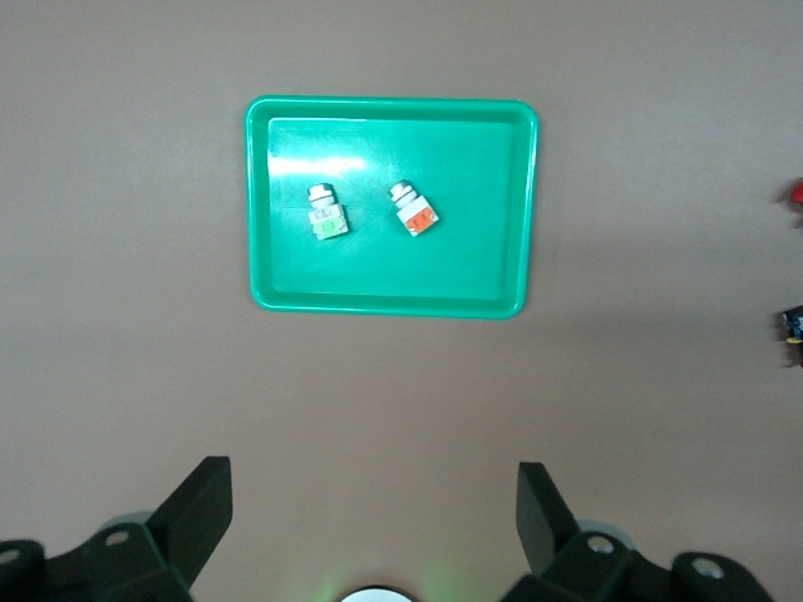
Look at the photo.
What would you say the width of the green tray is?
338 millimetres
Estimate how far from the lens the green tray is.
579 millimetres
